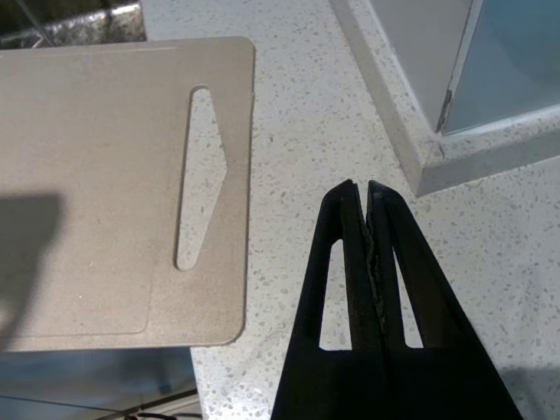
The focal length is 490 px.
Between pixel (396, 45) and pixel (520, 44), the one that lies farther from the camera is pixel (396, 45).
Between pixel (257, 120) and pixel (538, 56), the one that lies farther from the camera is pixel (257, 120).
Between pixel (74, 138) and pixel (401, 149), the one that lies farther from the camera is pixel (74, 138).
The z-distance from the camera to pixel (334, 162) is 0.370 m.
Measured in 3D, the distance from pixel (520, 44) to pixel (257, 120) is 0.210 m.
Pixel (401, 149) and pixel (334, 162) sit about 0.052 m from each other.
